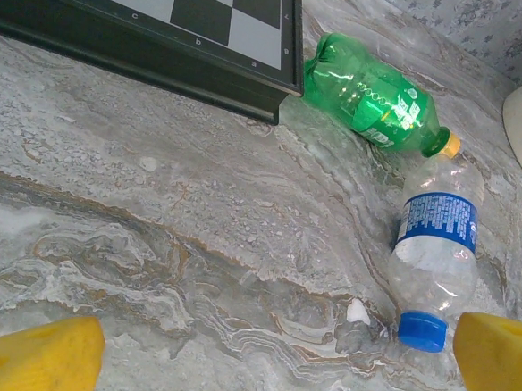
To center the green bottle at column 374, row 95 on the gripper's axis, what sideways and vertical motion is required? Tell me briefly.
The gripper should go 7.8 cm right and 2.9 cm up.
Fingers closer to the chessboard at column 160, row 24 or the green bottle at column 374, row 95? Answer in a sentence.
Out of the green bottle at column 374, row 95 and the chessboard at column 160, row 24, the TCP is closer to the chessboard.
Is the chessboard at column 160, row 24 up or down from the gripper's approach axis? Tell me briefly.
It's up in the gripper's frame.
